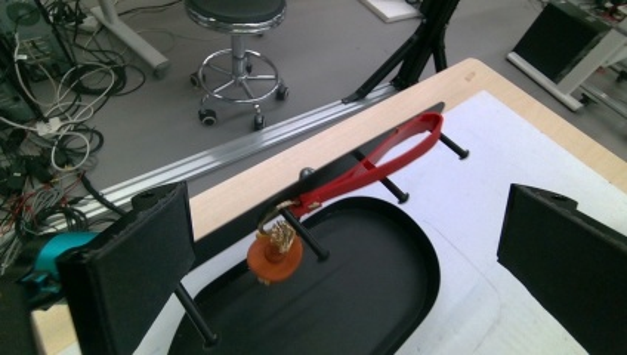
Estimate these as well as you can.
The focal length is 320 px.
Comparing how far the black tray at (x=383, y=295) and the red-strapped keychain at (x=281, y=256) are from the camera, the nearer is the red-strapped keychain.
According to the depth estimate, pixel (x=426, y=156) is 47.9 centimeters from the camera.
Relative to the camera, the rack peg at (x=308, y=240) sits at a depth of 17.1 centimeters.
